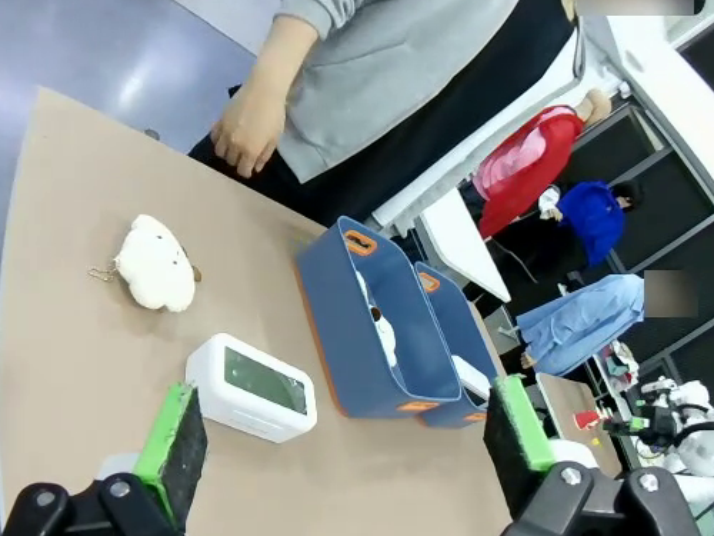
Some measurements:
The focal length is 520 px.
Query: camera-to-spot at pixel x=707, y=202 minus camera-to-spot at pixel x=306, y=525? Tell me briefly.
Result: Depth difference is 114.0 in.
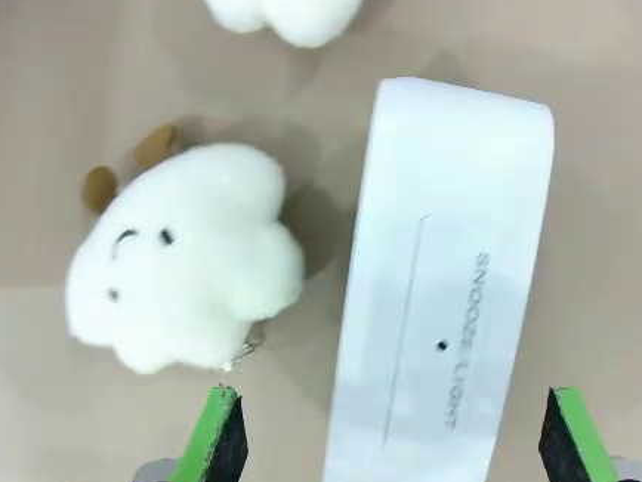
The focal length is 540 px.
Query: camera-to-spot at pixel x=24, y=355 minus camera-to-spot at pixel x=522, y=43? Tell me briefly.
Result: Depth difference is 2.3 in.
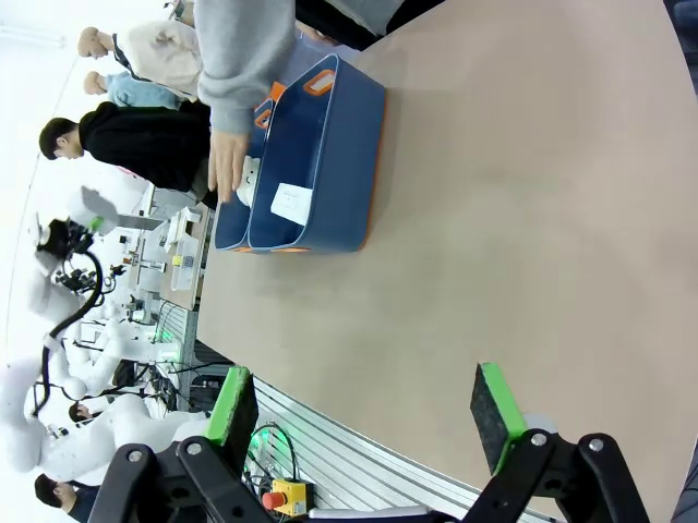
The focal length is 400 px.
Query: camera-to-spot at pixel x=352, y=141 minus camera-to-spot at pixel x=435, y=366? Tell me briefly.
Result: Depth difference is 4.3 in.
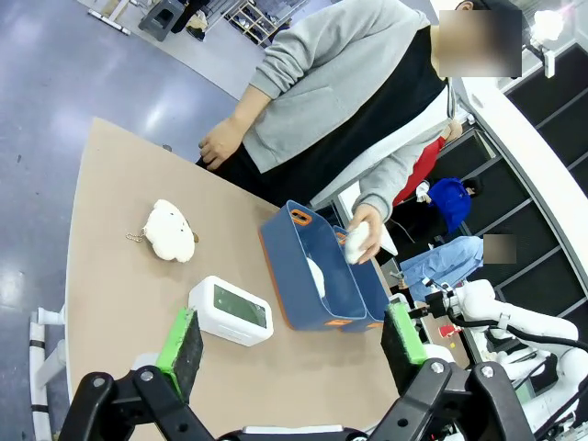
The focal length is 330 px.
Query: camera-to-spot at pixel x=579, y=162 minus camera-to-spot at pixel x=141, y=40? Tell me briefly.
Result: Depth difference is 21.8 in.
